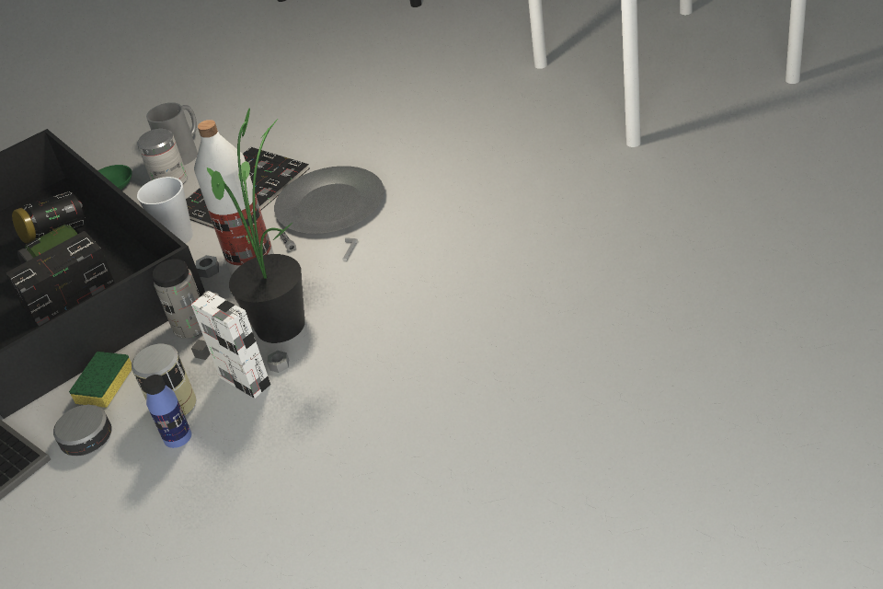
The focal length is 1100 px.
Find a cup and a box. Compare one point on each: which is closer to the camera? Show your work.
Cup: pixel (167, 205), depth: about 205.2 cm
Box: pixel (231, 343), depth: about 171.0 cm
Comparison: 171.0 < 205.2
Closer: box
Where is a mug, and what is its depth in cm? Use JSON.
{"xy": [177, 127], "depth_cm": 229.0}
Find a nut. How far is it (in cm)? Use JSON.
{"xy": [207, 266], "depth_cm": 203.1}
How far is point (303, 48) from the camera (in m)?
2.663
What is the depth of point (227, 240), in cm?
195.2
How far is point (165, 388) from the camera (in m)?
1.669
